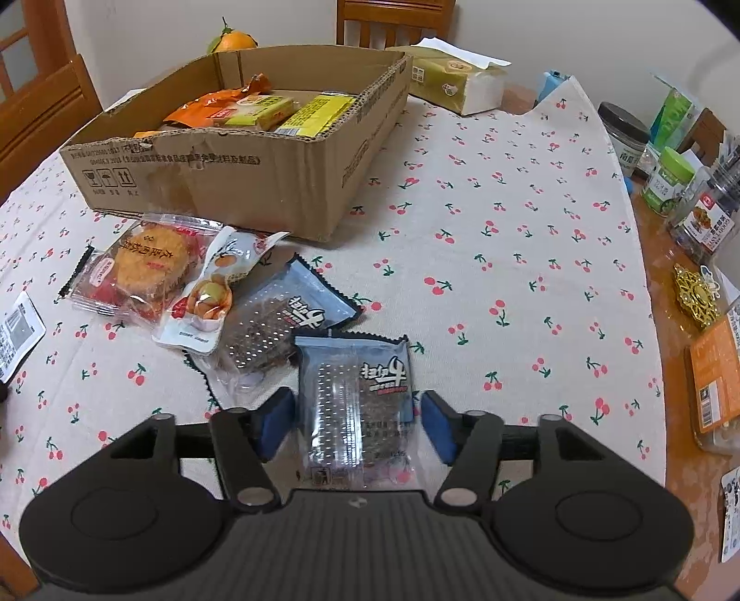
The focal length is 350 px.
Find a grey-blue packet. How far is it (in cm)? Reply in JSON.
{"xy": [356, 393], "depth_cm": 13.7}
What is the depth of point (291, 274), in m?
0.198
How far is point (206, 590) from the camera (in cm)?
3.2
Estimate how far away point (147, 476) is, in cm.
5.5
